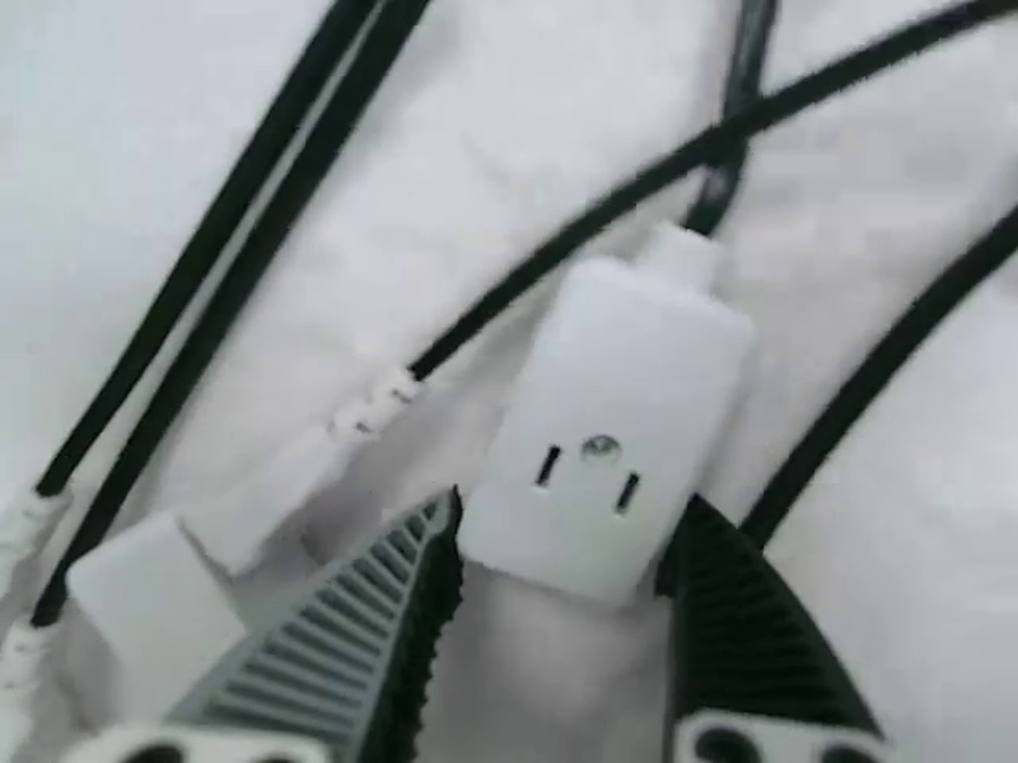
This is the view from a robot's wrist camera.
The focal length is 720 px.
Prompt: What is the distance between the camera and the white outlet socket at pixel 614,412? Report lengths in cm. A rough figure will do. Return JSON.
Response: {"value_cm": 10}

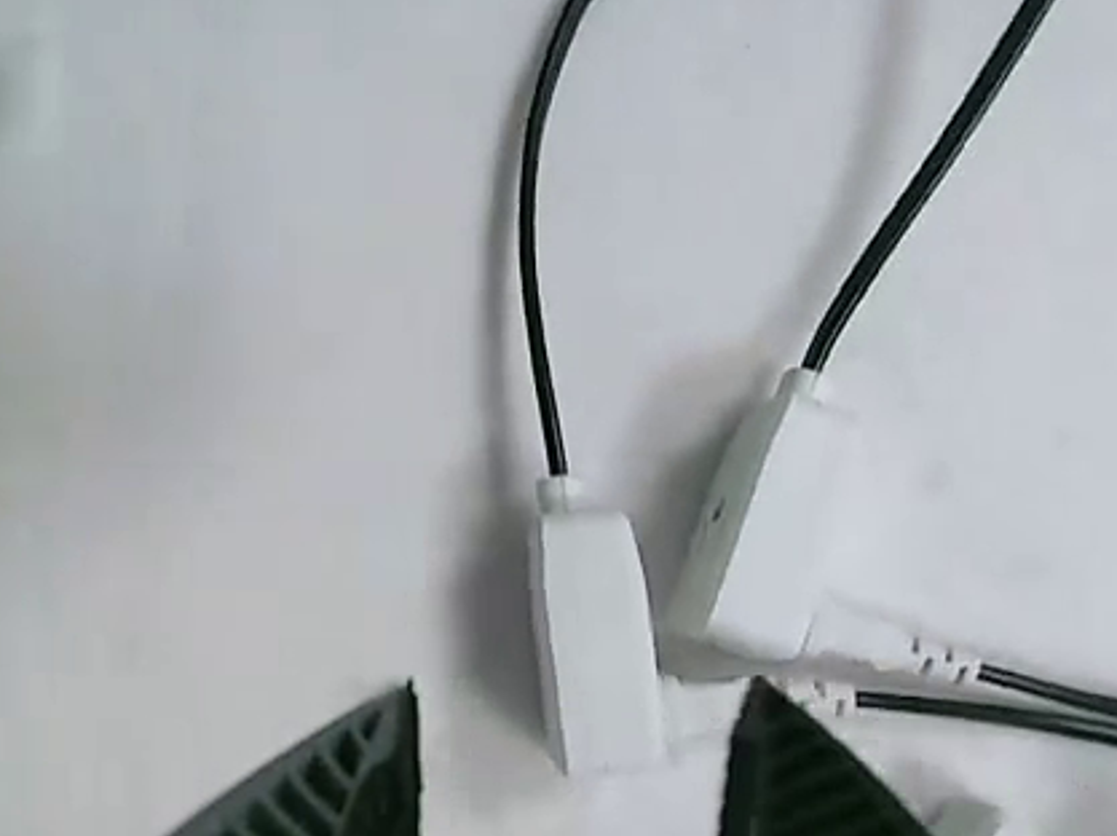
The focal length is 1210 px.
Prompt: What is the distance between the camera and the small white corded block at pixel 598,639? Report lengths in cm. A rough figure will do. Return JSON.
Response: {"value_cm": 22}

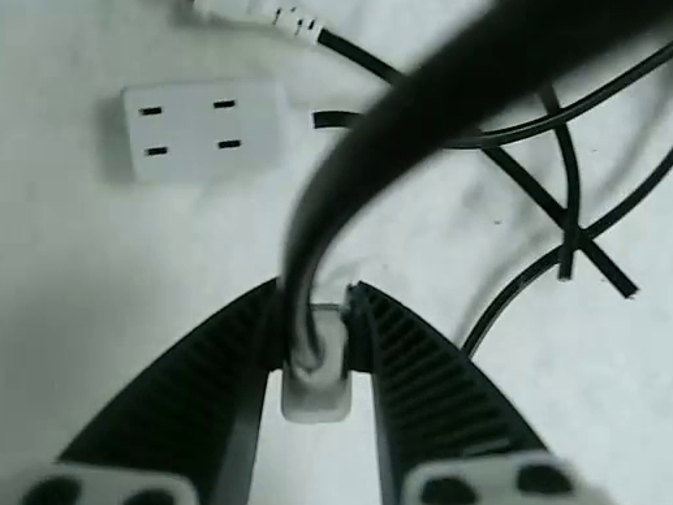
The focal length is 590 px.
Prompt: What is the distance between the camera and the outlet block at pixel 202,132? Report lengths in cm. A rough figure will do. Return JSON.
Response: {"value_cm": 19}

